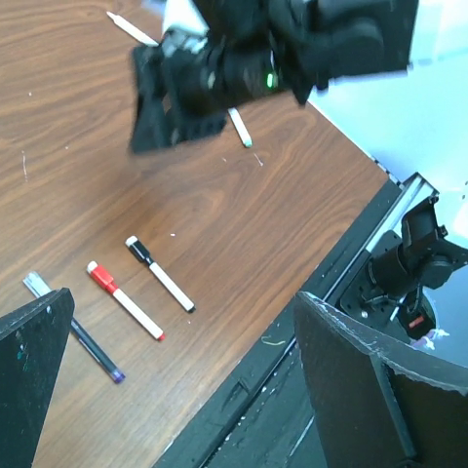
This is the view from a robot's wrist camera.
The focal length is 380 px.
Prompt: Which side edge of the frame is the red-capped pen at (97, 272) farthest from: left or right?
Response: right

Prompt: Between saying the black-tipped white pen at (140, 253) is on the photo's right and saying it is on the photo's left, which is accurate, the second or the first?
Response: the second

